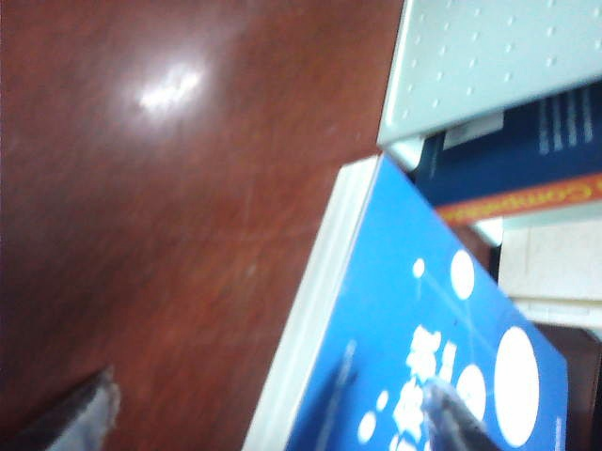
Taking the blue cover seen at x=548, y=141 as reference, the book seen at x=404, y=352 appears on the left side in the photo.
Toward the blue cover seen at x=548, y=141, the book must move in the image in this vertical direction: up.
